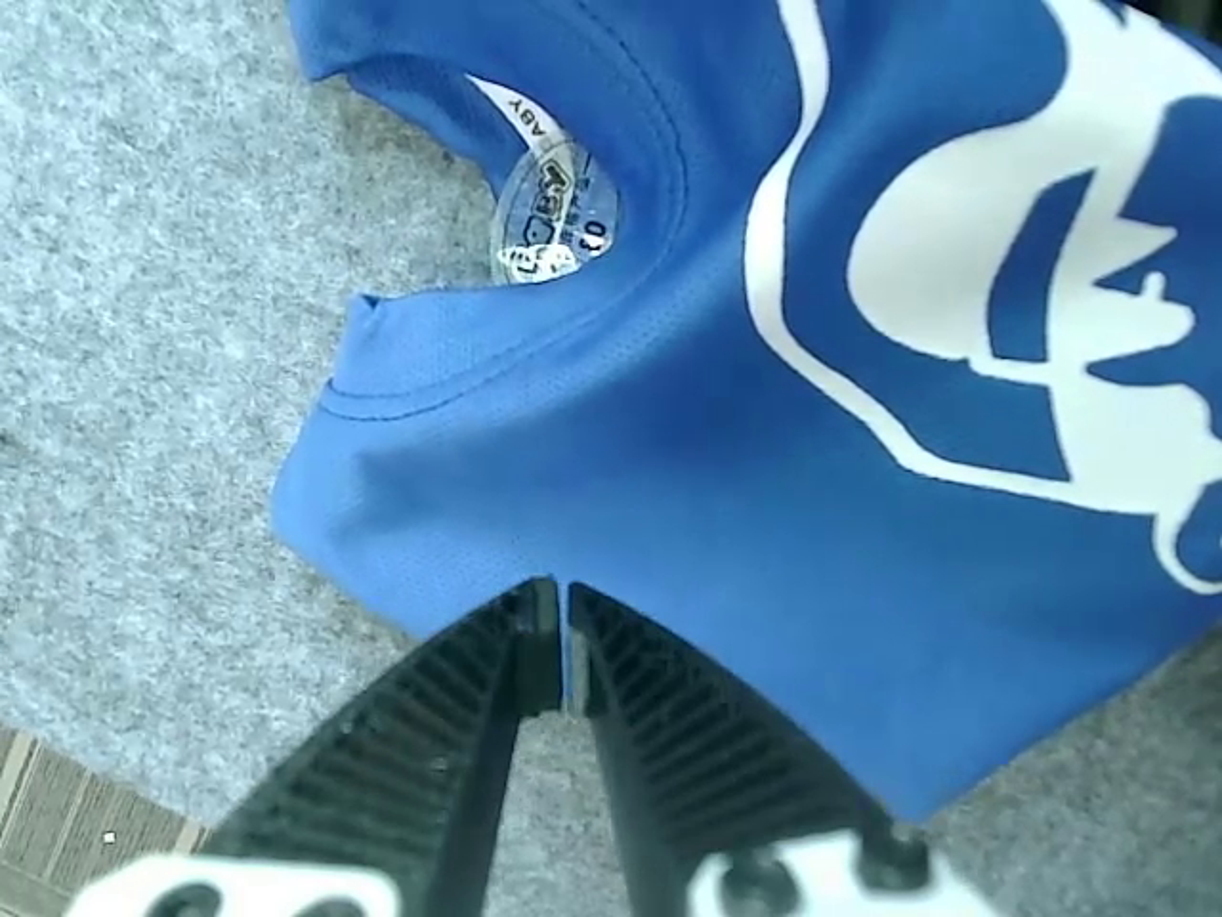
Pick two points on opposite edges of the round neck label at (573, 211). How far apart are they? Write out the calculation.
Actual size ~ 2.4 cm
Edges: (497, 211), (617, 211)
Size in the image = 617 - 497 = 120 px
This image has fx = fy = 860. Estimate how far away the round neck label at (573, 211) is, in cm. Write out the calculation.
Distance from the camera = focal length * actual size / size in the image = 860 * 2.4 / 120 = 17.2 cm
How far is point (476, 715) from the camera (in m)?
0.101
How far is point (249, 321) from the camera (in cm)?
20.0
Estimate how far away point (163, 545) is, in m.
0.217
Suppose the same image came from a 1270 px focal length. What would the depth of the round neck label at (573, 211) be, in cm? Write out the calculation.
Distance from the camera = focal length * actual size / size in the image = 1270 * 2.4 / 120 = 25.4 cm
